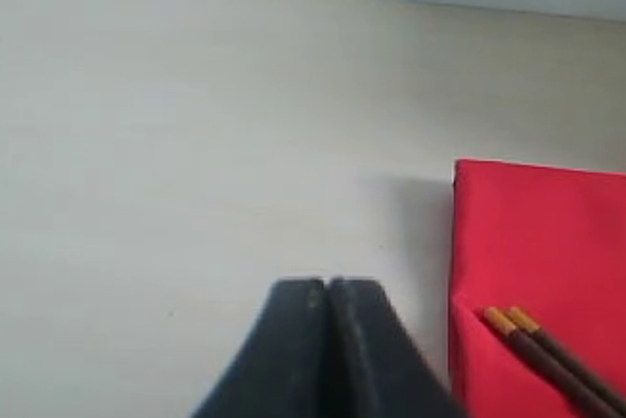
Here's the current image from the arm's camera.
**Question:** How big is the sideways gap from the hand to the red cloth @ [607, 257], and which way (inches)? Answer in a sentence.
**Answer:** Lining my fingers up with the red cloth @ [607, 257] takes a sideways move of 5 in right.

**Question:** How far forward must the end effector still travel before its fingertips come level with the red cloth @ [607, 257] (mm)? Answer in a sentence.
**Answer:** The fingertips would come level with the red cloth @ [607, 257] after a forward move of 265 mm.

